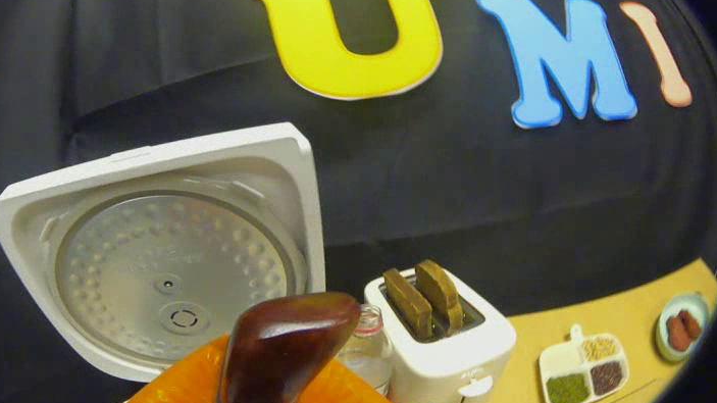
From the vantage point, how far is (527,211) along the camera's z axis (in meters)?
0.567

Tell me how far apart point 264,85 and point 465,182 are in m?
0.398

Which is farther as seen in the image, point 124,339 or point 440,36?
point 440,36

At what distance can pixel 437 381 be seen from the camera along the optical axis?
0.851 feet

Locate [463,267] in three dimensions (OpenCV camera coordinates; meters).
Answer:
(0.206, 0.137, 0.593)

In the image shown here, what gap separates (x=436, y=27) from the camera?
503 mm

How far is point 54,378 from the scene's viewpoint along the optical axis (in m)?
0.435

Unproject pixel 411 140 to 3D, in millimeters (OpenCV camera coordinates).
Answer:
(94, -115, 551)

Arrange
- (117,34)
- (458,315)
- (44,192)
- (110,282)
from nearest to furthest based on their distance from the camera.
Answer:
(44,192), (110,282), (458,315), (117,34)

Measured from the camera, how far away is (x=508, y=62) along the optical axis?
0.514 metres

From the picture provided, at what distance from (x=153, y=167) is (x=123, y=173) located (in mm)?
19

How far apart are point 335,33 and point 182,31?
0.977 ft

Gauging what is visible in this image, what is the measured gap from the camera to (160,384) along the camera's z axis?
0.078m

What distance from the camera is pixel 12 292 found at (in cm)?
39.9

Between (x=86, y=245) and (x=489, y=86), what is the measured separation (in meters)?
0.616

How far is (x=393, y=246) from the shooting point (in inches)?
23.23

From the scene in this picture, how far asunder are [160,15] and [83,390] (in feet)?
3.370

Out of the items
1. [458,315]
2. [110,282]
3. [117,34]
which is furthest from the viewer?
[117,34]

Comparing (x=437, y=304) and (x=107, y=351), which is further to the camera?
(x=437, y=304)

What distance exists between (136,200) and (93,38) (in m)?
0.621

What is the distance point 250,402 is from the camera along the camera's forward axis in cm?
7.0

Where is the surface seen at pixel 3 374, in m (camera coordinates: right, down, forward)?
(-0.892, 0.588, 0.362)

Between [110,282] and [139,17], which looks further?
[139,17]
